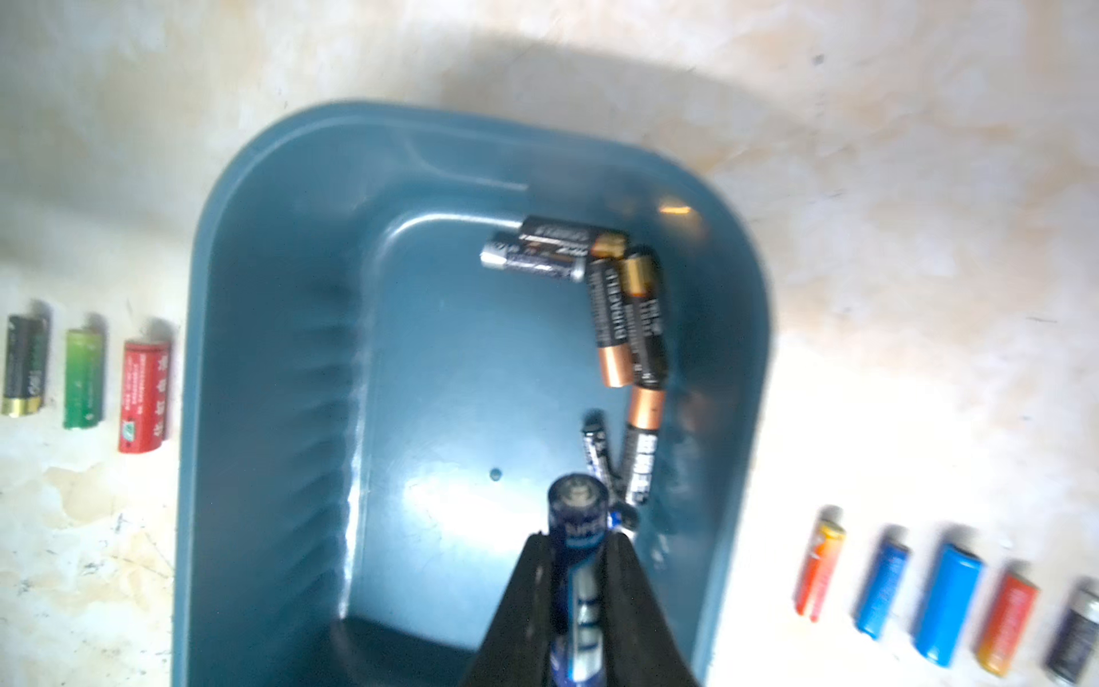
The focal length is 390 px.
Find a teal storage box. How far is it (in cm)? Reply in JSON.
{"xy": [268, 369], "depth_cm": 13.0}
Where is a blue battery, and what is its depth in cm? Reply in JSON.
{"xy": [576, 514], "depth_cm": 7.8}
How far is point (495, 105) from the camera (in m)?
0.16
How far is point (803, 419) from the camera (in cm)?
17.5
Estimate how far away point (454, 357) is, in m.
0.17
